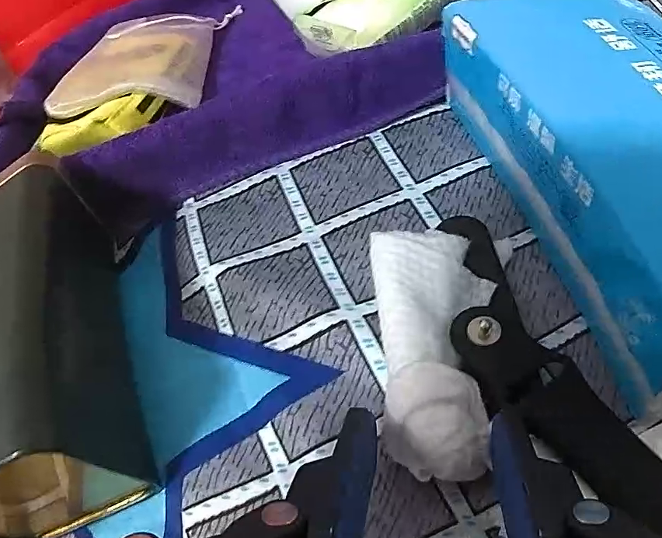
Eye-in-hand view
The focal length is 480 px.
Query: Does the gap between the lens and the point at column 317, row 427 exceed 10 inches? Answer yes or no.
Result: No.
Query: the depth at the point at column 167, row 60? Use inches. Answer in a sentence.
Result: It's 9.3 inches away.
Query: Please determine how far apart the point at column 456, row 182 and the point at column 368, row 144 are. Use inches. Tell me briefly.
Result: Looks like 1.7 inches.
